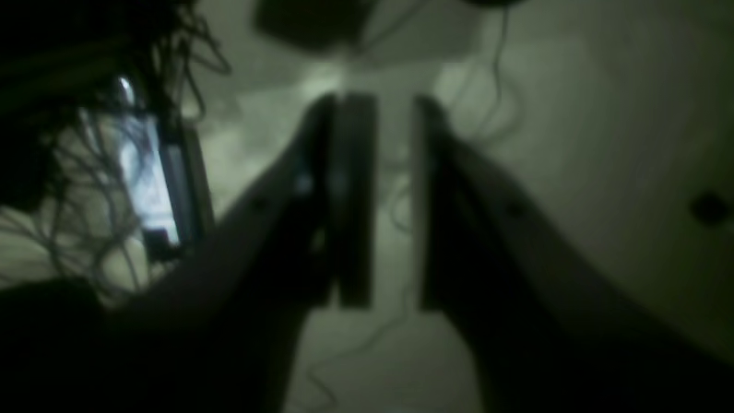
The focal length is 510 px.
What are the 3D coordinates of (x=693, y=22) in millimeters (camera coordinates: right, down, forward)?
(217, -122, 317)

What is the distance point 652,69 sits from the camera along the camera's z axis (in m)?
0.33

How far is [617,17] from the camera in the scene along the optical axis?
1.048ft

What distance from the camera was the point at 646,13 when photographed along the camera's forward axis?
12.49 inches

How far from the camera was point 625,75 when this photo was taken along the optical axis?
0.33 m

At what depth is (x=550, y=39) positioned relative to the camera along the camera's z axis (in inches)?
12.95

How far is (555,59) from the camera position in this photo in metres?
0.33

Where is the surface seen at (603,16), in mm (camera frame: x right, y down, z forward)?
(157, -126, 320)

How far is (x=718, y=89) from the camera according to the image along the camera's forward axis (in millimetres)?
329

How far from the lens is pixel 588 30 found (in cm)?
32.4

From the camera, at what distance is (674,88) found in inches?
13.05
